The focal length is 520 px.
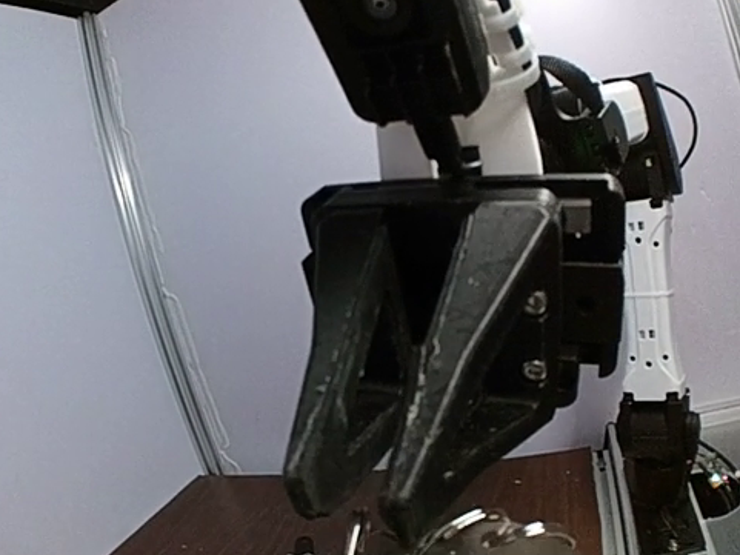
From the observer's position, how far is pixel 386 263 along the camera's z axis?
13.8cm

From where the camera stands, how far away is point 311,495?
0.324ft

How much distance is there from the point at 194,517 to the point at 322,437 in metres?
0.79

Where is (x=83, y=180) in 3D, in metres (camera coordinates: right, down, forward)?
(-0.504, -0.179, 0.813)

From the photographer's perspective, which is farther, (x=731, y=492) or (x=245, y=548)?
(x=245, y=548)

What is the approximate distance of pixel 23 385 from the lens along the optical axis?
0.62 meters

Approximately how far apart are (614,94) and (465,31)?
0.34 metres

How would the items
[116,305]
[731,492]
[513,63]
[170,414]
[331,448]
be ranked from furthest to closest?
1. [170,414]
2. [116,305]
3. [731,492]
4. [513,63]
5. [331,448]

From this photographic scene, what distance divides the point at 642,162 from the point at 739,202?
0.962 ft

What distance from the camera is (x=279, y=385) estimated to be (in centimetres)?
87.6

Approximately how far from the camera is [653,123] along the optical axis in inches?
16.45

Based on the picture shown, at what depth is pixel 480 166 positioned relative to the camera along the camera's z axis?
5.89 inches

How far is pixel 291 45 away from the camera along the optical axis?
0.75 meters

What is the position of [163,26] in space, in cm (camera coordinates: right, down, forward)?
(-36.2, -45.6, 80.8)

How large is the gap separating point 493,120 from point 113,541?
2.744 feet

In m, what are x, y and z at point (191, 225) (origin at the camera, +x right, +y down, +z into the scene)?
(-0.312, -0.094, 0.869)

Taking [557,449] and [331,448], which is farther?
[557,449]

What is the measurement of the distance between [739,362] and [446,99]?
2.439 feet

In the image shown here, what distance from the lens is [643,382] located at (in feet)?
1.47

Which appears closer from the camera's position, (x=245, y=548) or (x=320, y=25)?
(x=320, y=25)

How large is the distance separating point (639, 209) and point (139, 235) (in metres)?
0.81

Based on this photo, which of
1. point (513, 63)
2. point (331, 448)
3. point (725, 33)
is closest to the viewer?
point (331, 448)

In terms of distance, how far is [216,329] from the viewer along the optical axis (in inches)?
35.28
